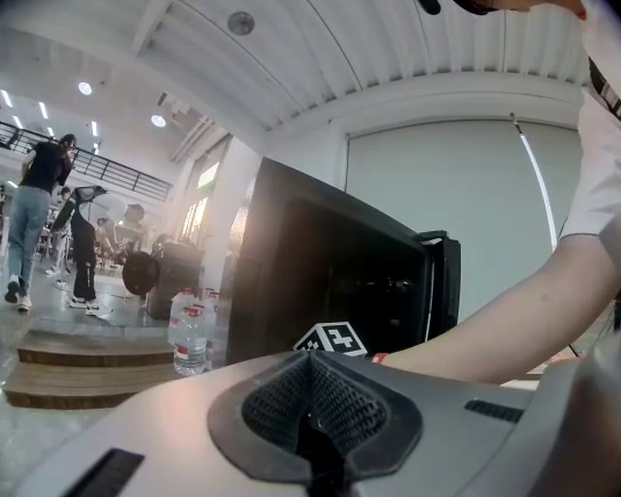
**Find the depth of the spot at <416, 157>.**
Close to 151.0 centimeters.

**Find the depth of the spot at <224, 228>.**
Close to 252.4 centimeters.

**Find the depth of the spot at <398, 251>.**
Close to 32.4 centimeters.

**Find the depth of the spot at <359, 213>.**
Close to 24.8 centimeters.

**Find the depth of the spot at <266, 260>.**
Close to 17.0 centimeters.

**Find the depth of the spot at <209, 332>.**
Close to 125.6 centimeters.

